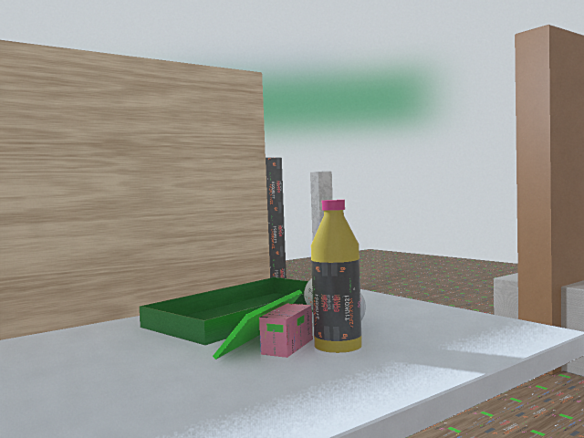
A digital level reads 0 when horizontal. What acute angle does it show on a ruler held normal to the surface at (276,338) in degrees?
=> 0°
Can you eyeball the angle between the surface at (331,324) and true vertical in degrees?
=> 0°
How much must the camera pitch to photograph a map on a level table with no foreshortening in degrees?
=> 87°
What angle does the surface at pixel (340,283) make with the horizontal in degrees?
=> 90°
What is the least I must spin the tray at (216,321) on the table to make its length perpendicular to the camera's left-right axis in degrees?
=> 42°
